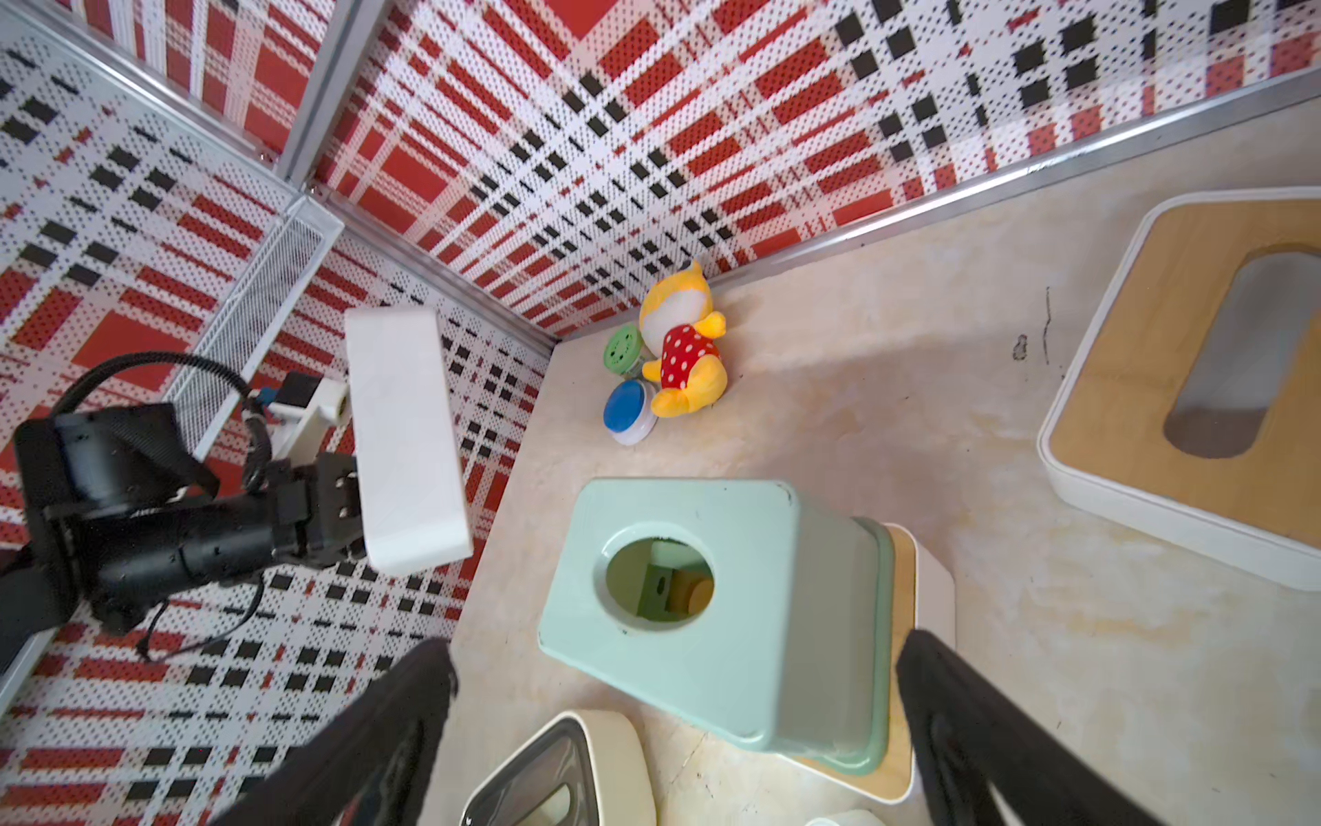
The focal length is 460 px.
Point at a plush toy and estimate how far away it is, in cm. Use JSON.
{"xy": [681, 325], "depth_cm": 55.8}
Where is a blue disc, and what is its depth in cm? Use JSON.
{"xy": [626, 403], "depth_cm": 62.1}
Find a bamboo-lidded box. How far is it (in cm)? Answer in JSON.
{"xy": [1180, 431], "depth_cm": 24.7}
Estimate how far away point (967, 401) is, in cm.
36.9
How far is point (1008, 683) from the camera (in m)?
0.285
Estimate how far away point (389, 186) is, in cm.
66.4
